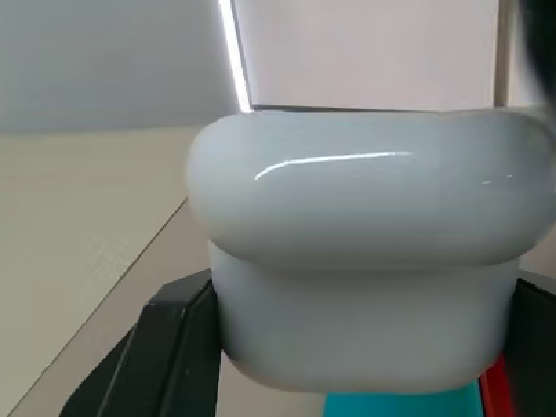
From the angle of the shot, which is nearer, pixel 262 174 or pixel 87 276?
pixel 262 174

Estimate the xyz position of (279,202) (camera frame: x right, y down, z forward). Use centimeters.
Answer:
(0.0, -0.1, 7.1)

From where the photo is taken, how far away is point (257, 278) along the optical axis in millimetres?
83

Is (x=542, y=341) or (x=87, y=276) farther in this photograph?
(x=87, y=276)

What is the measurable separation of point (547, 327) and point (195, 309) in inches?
2.04

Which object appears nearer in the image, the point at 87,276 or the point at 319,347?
the point at 319,347

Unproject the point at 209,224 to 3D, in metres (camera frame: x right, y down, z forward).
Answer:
(-0.010, 0.002, 0.077)

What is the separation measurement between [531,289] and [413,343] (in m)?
0.020

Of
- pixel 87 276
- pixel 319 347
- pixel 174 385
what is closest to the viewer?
pixel 174 385

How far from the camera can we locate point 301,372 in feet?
0.288

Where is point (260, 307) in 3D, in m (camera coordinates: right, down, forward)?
(-0.003, 0.016, 0.085)

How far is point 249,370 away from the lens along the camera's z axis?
0.296ft

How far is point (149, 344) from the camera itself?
70mm

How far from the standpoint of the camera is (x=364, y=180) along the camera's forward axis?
0.070 meters

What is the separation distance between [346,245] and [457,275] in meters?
0.019

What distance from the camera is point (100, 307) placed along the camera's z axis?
0.392 meters

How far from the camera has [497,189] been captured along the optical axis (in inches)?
2.67

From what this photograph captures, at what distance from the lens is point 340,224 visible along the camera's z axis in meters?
0.071

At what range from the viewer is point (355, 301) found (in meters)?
0.083

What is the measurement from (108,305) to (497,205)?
0.364 m

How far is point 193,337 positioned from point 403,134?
41 mm

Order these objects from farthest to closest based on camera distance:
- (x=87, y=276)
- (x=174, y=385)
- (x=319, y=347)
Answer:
(x=87, y=276), (x=319, y=347), (x=174, y=385)
